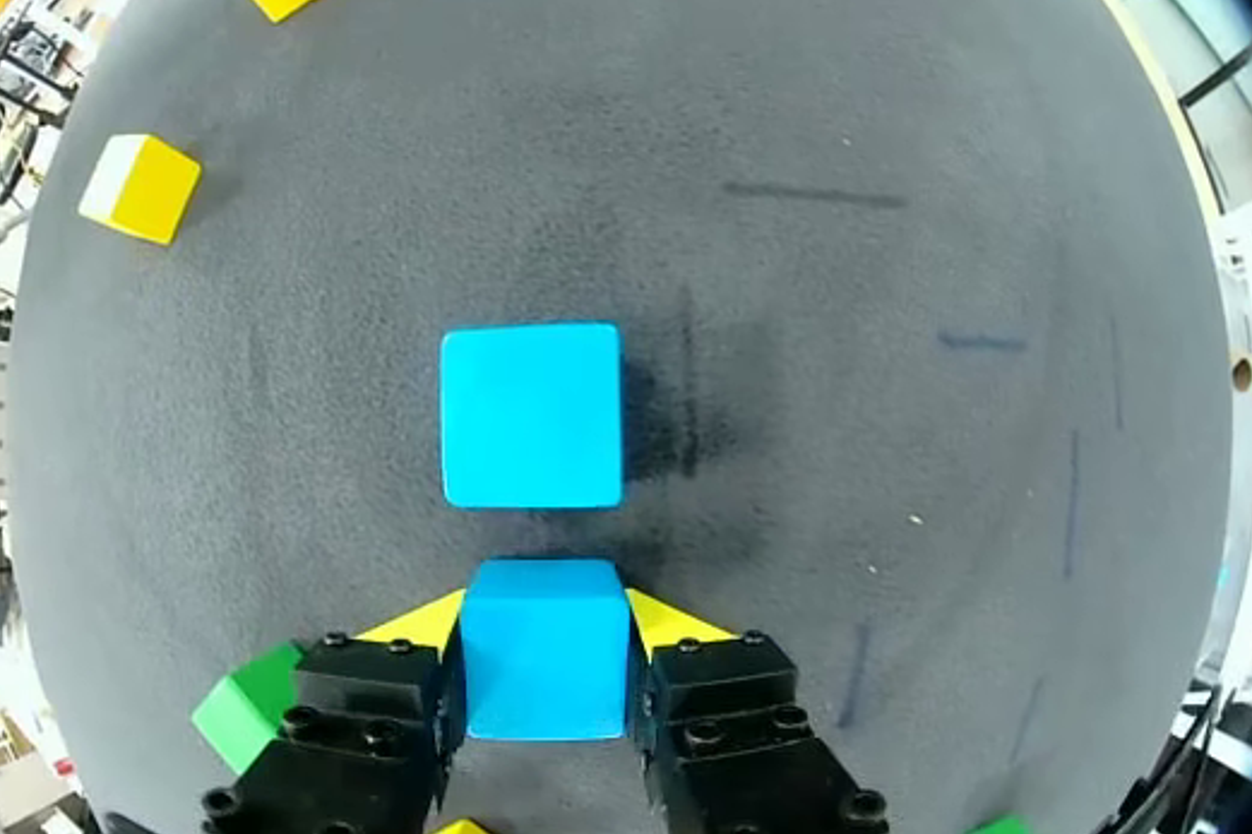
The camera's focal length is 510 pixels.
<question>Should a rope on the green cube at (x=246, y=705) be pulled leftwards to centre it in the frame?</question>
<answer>No</answer>
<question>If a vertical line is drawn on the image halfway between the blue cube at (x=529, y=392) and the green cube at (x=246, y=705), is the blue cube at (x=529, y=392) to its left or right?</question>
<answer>Right</answer>
